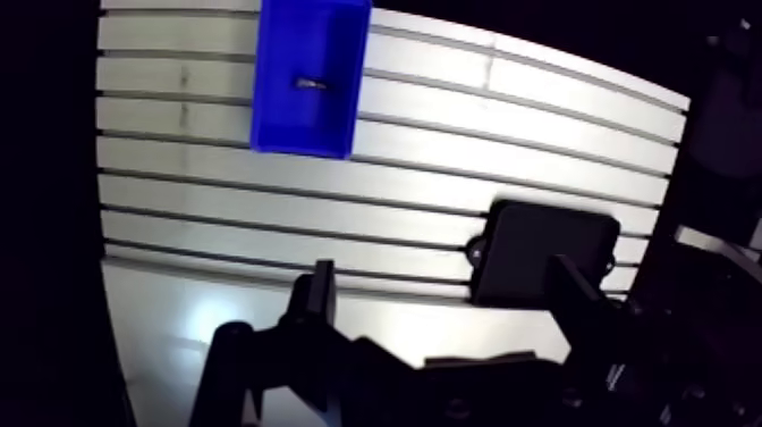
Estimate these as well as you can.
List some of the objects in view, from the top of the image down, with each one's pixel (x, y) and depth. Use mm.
blue plastic bin: [310, 53], 449 mm
small metal screw: [302, 82], 454 mm

